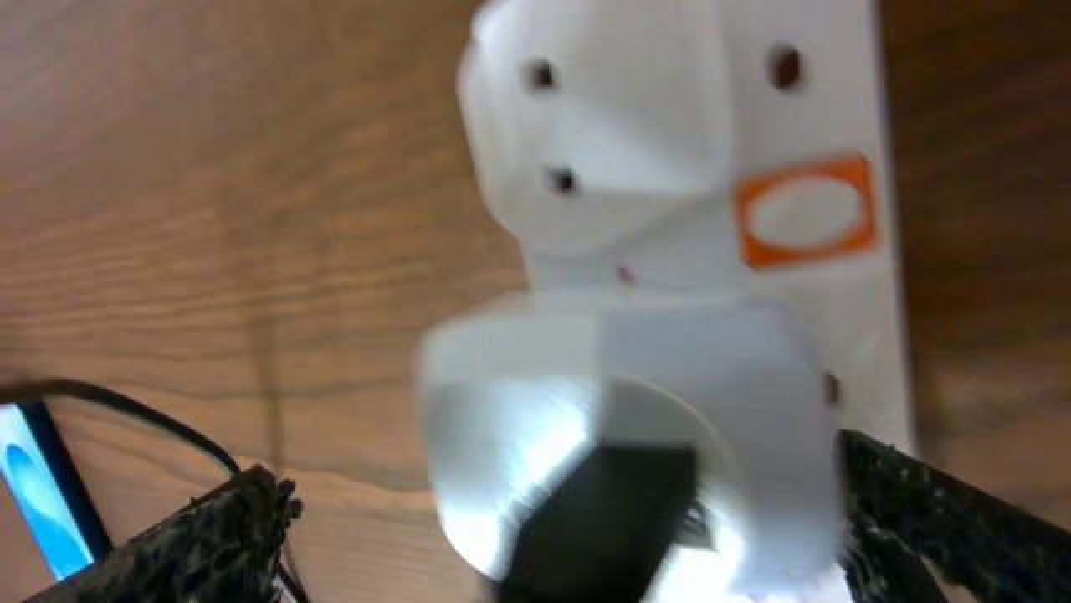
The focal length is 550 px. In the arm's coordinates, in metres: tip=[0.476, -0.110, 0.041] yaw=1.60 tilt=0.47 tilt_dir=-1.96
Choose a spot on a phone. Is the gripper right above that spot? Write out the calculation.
Phone: at (51, 493)
Where the gripper would land: (529, 498)
Error right in the picture: about -0.318 m
Error up in the picture: about -0.121 m
Picture right, in the arm's axes = (cos(yaw), sin(yaw)) = (cos(1.60), sin(1.60)) = (-0.029, 1.000)
Picture up, in the arm's axes = (-sin(yaw), cos(yaw)) = (-1.000, -0.029)
Move = error right * picture right + error up * picture up = -0.318 * (-0.029, 1.000) + (-0.121) * (-1.000, -0.029) = (0.130, -0.314) m
Goal = tip + move = (0.476, -0.110) + (0.130, -0.314) = (0.606, -0.424) m
Distance to move = sqrt(0.130^2 + (-0.314)^2) = 0.340 m
Lined up (within 0.02 m)? 0.340 >= 0.02, so no
